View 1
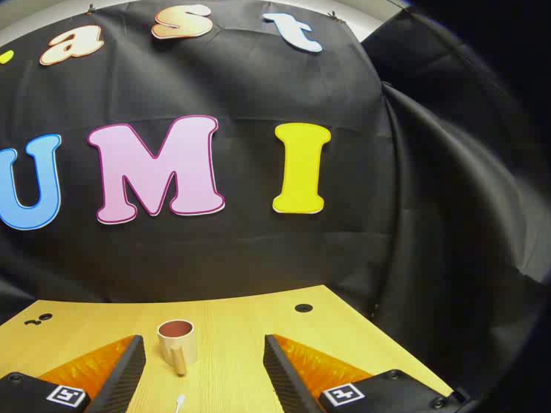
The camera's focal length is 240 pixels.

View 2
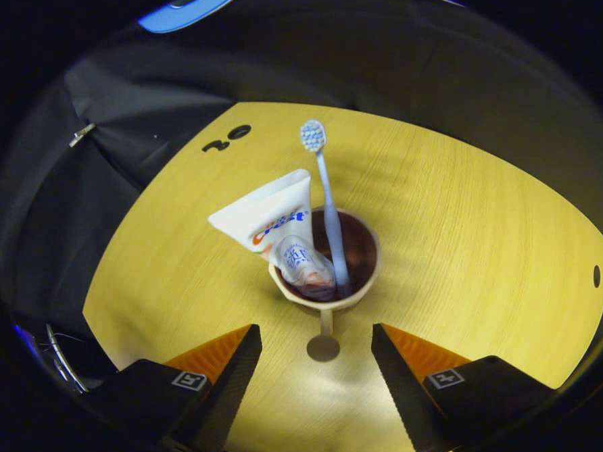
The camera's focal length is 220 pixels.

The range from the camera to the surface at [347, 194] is 28.6 cm.
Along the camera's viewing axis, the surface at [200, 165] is 39.0 cm out.
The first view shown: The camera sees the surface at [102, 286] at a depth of 57.5 cm.
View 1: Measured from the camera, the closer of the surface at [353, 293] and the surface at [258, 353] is the surface at [258, 353].
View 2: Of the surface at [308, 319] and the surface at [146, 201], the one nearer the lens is the surface at [308, 319].
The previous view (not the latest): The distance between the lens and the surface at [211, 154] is 62.4 cm.
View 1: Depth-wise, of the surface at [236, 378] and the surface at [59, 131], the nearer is the surface at [236, 378].
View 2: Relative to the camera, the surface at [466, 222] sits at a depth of 23.0 cm.
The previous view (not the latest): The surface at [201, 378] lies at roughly 33.5 cm from the camera.
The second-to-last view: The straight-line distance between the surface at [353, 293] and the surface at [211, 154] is 76.5 cm.
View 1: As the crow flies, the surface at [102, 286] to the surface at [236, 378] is 55.2 cm.
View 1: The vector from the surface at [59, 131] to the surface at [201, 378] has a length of 79.3 cm.
